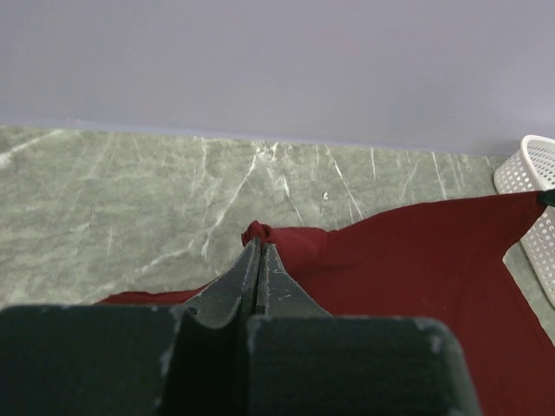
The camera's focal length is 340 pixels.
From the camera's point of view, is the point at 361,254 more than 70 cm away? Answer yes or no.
No.

